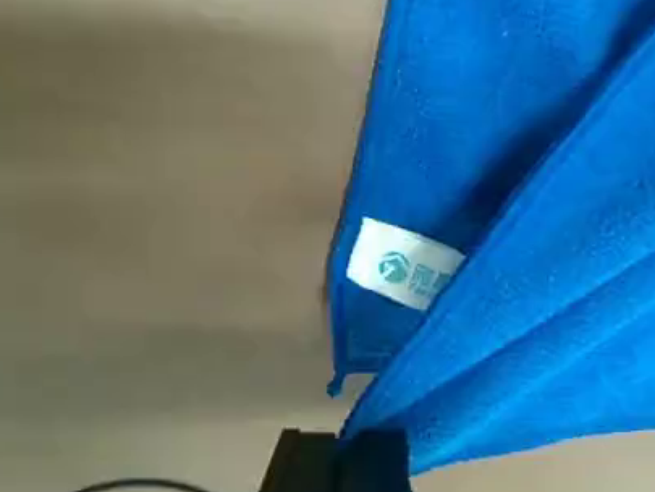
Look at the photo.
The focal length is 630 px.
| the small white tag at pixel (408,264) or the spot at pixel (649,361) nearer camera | small white tag at pixel (408,264) |
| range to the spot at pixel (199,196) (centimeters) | 18 |
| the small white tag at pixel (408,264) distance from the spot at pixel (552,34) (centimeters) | 8 |
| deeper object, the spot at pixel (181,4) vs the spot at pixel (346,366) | spot at pixel (346,366) |
